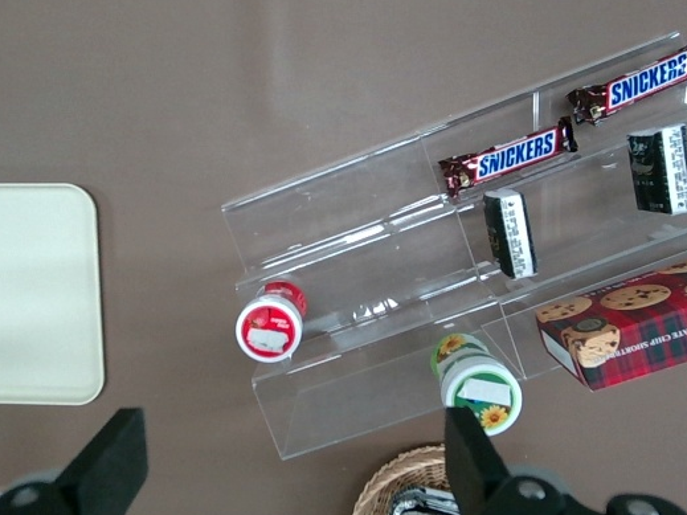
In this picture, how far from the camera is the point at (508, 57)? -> 21.5 inches.
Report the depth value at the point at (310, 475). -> 24.8 inches.
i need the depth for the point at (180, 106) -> 22.0 inches.
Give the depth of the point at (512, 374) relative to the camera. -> 13.9 inches.
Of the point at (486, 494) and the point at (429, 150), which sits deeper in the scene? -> The point at (429, 150).
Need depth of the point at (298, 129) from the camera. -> 22.1 inches.
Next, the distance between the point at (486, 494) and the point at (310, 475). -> 22.3 inches.
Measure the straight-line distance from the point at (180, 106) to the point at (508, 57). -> 13.9 inches.
